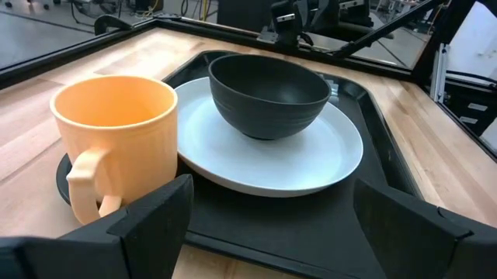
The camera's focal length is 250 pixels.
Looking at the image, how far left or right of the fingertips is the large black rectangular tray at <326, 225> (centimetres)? right: 7.1 centimetres
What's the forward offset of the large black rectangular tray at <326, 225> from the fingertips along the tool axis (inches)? approx. 5.0 inches
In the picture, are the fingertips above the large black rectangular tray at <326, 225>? yes
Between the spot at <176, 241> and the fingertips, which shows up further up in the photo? the fingertips
